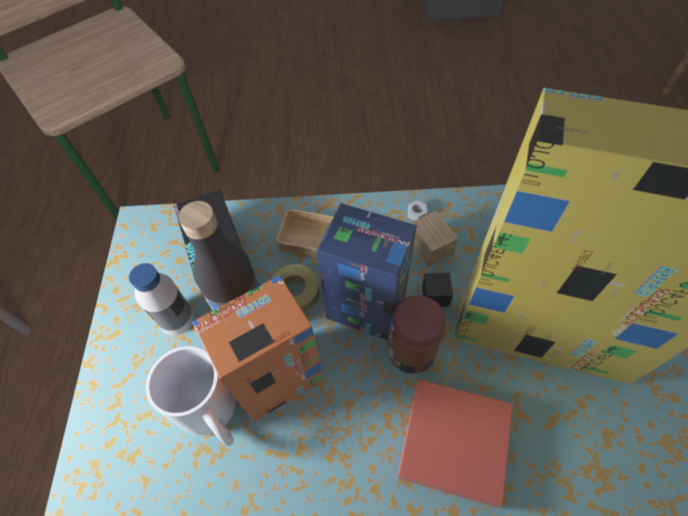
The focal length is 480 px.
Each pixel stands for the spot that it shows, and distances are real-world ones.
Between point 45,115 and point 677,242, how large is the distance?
1483 millimetres

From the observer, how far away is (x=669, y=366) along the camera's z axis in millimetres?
578

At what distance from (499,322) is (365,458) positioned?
21.0 cm

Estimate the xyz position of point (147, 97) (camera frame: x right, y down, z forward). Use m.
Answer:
(-0.827, -0.675, 2.039)

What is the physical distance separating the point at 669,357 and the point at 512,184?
275mm

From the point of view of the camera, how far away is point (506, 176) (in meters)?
1.751

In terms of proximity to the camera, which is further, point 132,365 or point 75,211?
point 75,211

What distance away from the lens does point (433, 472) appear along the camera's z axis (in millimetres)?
501

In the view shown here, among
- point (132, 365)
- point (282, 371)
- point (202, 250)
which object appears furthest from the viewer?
point (132, 365)

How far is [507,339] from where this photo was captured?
1.840 ft

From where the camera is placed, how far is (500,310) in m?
0.511

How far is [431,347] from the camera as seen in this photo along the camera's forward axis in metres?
0.515

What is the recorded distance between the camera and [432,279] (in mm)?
613

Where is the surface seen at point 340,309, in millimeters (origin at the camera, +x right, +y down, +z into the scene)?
(-4, 61, 581)

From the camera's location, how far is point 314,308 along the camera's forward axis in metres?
0.633

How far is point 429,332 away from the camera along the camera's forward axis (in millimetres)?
504

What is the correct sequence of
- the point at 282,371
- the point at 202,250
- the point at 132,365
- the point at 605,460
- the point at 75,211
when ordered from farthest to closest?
the point at 75,211 > the point at 132,365 > the point at 605,460 > the point at 282,371 > the point at 202,250

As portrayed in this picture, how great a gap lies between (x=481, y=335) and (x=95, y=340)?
48.3 centimetres

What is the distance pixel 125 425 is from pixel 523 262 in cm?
47.3

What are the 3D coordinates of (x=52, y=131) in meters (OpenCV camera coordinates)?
(-0.782, -0.341, 1.301)

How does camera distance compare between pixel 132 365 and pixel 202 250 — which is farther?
pixel 132 365

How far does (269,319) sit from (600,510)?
395 millimetres
